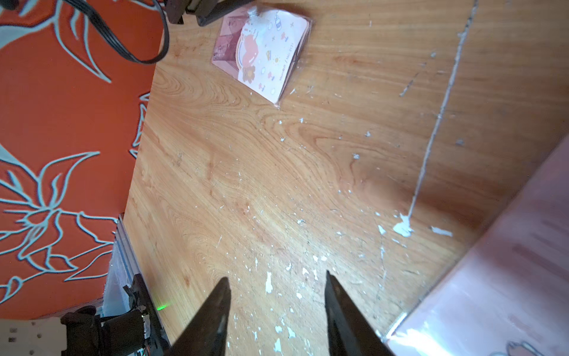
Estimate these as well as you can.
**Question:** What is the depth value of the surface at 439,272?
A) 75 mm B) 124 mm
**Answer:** B

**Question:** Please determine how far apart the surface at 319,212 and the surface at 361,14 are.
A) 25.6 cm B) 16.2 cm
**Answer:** B

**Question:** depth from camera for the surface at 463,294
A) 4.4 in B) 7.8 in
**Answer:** A

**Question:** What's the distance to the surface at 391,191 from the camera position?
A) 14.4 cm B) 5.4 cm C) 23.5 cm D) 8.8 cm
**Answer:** A

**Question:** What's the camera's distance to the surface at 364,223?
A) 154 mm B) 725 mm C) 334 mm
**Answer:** A

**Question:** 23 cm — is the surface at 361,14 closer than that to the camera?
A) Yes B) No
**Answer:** A

